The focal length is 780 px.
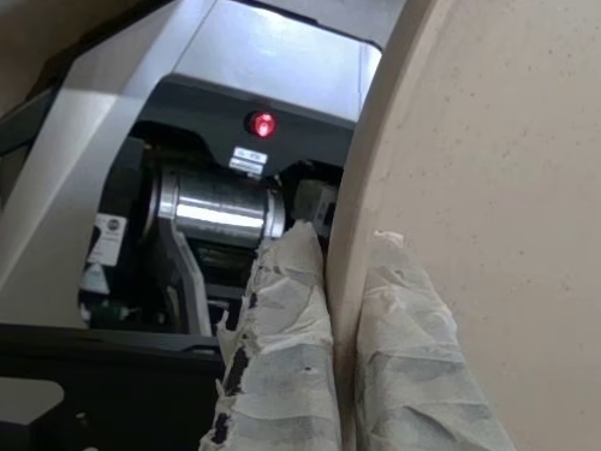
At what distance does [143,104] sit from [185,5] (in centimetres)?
10.9

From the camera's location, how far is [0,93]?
1.019 meters

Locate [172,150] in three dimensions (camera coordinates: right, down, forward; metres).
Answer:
(-0.151, -0.085, 0.919)

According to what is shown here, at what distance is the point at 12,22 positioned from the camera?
99.4 centimetres

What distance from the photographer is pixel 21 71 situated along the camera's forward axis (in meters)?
1.018

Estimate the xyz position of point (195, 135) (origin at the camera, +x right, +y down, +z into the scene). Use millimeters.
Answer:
(-121, -100, 896)

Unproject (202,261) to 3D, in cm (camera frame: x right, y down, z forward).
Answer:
(-12.2, 4.6, 95.8)

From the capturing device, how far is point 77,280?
0.902 m

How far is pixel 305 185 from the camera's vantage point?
96.1 cm

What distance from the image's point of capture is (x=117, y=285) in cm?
95.3

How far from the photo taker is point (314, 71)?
904mm

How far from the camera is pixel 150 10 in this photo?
829 millimetres

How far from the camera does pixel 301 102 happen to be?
91.0 centimetres
